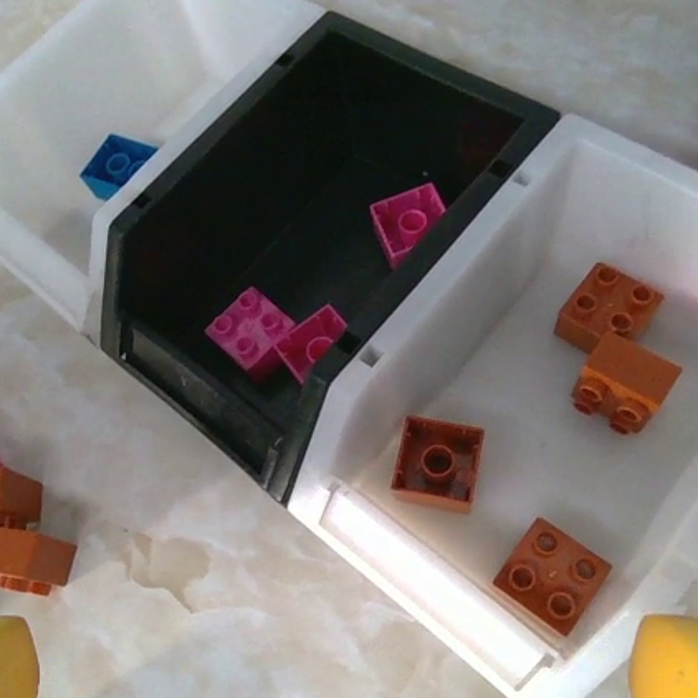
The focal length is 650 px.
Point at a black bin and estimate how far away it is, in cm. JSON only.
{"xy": [300, 184], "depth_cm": 32.8}
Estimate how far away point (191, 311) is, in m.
0.318
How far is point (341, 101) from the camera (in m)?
0.314
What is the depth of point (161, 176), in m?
0.270
